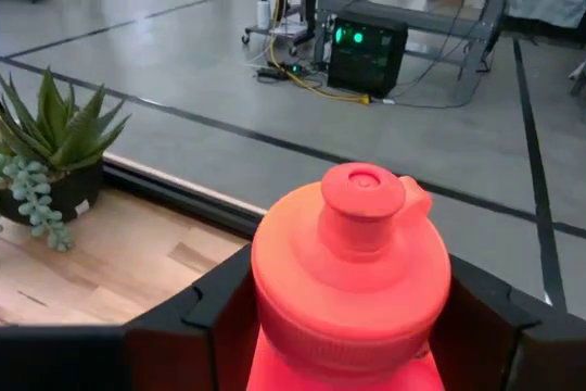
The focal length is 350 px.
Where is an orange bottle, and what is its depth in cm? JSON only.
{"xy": [351, 290], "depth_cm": 7.2}
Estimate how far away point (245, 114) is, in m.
2.35
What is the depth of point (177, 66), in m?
2.87
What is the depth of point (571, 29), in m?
3.96
